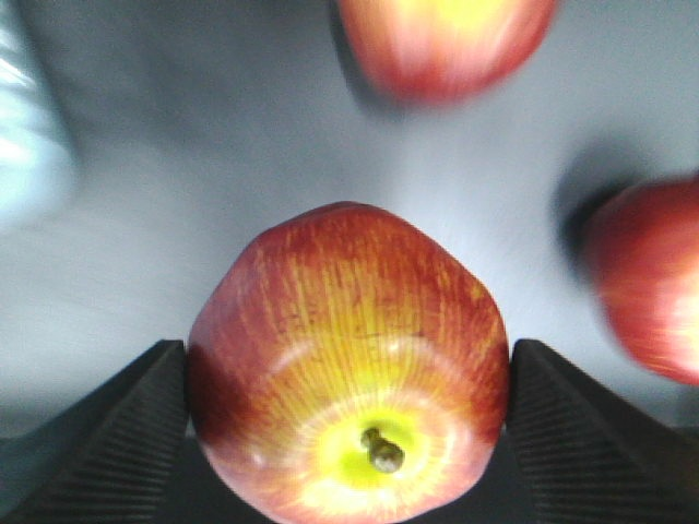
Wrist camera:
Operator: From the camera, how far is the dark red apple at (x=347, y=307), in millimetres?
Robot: 100
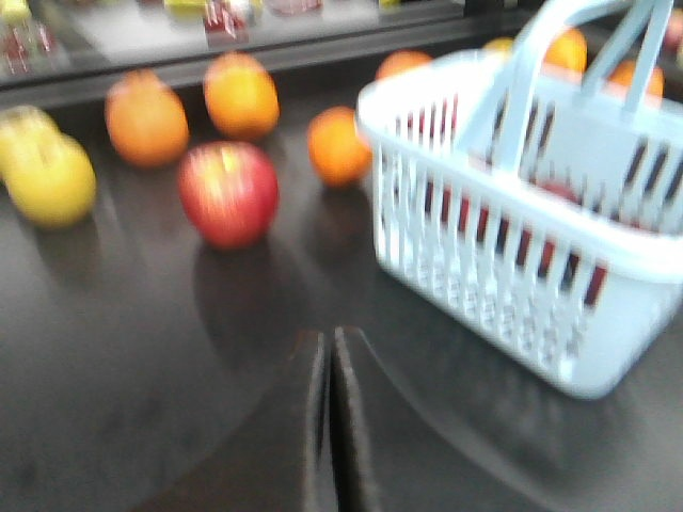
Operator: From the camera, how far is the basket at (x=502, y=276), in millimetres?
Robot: 360
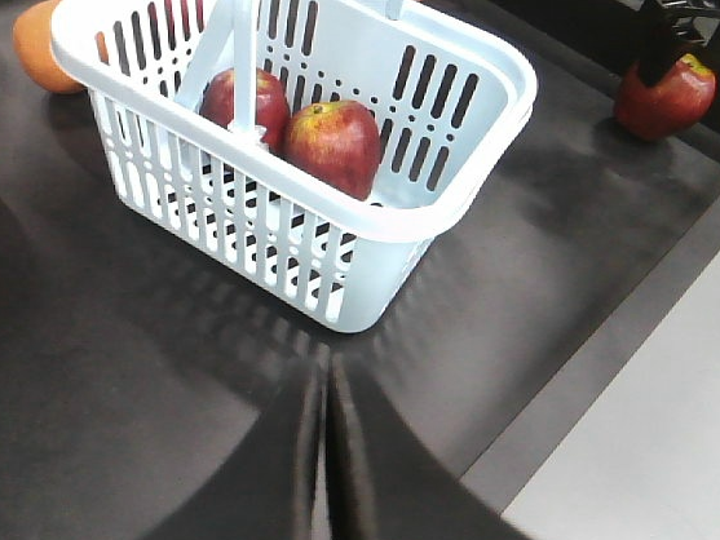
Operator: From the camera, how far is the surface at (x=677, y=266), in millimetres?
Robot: 436
